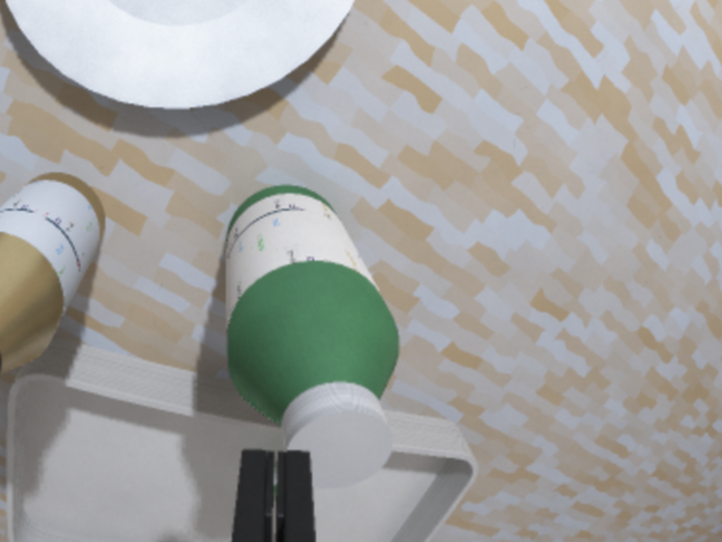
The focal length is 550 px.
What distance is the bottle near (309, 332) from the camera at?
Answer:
162 mm
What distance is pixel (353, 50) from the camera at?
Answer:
246 mm
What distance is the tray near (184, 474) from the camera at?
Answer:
331 mm
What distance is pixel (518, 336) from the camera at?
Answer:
344 mm
